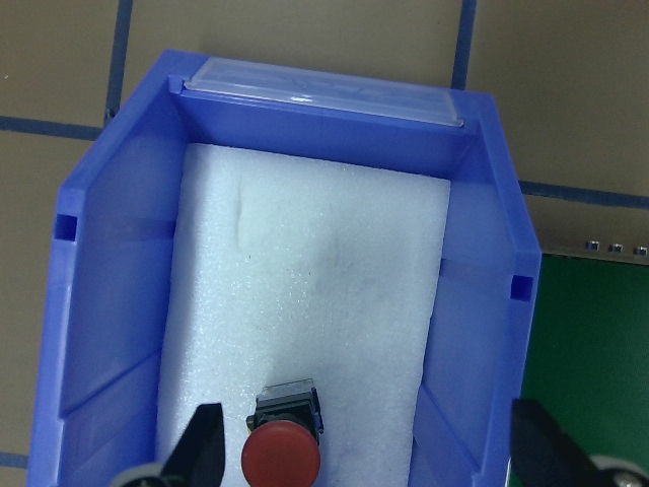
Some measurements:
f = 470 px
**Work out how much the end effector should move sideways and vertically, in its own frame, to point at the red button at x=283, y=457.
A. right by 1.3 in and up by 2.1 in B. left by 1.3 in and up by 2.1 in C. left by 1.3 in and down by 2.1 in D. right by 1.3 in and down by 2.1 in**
C.

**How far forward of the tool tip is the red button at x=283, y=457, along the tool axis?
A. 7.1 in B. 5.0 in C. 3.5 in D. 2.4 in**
D.

